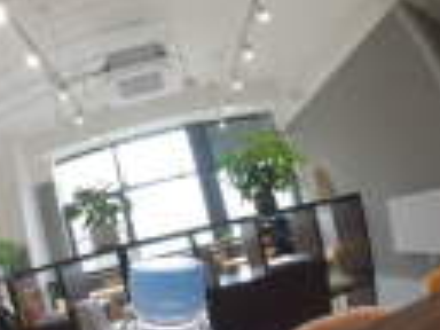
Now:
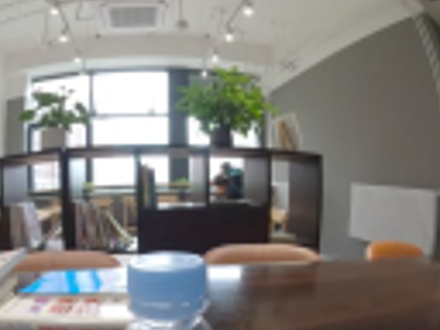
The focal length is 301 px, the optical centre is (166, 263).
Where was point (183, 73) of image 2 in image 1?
[200, 127]
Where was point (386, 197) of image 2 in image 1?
[421, 204]
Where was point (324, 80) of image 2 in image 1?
[334, 101]
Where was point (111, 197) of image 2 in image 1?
hidden
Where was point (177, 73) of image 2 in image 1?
[194, 128]
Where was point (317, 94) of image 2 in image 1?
[332, 117]
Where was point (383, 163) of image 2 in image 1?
[410, 170]
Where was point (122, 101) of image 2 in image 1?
[149, 169]
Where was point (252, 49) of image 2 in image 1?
[258, 87]
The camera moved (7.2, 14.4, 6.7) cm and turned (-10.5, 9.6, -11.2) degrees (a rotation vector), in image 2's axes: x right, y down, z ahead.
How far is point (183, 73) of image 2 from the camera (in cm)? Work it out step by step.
Match in image 1: (200, 127)
Lens distortion: too large to triangulate
Depth ~ 534.2 cm
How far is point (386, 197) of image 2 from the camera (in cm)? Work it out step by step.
Match in image 1: (421, 204)
Lens distortion: too large to triangulate
Depth ~ 261.8 cm
